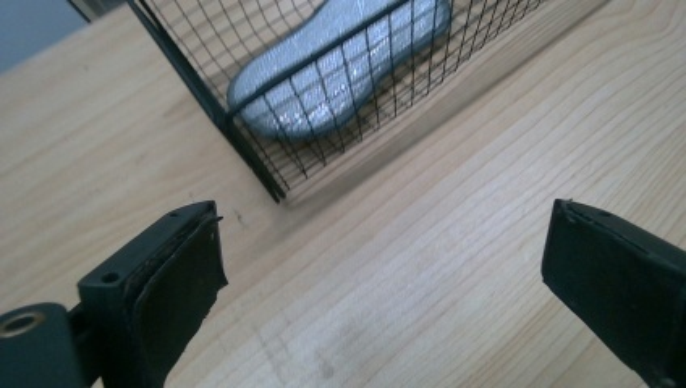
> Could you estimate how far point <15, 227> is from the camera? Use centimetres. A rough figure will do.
approx. 25 centimetres
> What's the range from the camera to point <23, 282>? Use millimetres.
approx. 230 millimetres
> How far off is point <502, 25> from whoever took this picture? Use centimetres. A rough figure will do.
approx. 25 centimetres
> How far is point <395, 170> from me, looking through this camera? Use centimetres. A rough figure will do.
approx. 21 centimetres
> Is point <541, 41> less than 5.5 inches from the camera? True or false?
false
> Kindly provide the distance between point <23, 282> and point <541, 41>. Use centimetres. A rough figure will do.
approx. 38 centimetres
